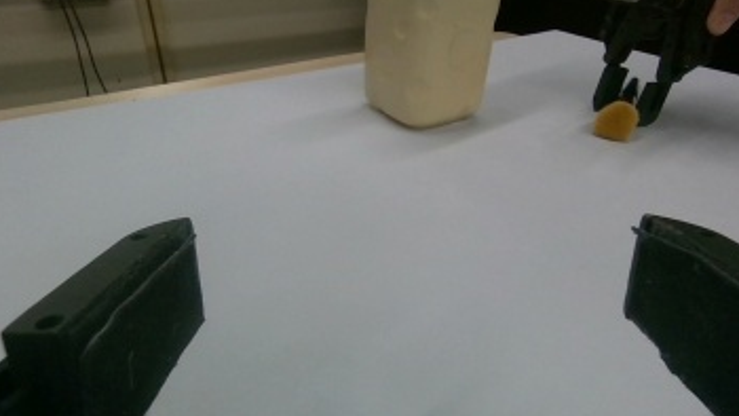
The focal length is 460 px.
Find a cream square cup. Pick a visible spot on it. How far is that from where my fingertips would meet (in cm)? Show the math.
Where the fingertips would meet: at (407, 235), depth ~ 11.4 cm
Cream square cup: at (431, 11), depth ~ 31.1 cm
Forward = object depth - fingertip depth = 31.1 - 11.4 = 19.7 cm
Right of the fingertips ~ 3.4 cm
Down from the fingertips ~ -14.0 cm
Total distance = sqrt(forward**2 + right**2 + down**2) = sqrt(19.7**2 + 3.4**2 + (-14.0)**2) = 24.4 cm
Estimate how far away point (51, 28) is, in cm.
117.0
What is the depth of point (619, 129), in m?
0.363
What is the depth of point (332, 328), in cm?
19.8
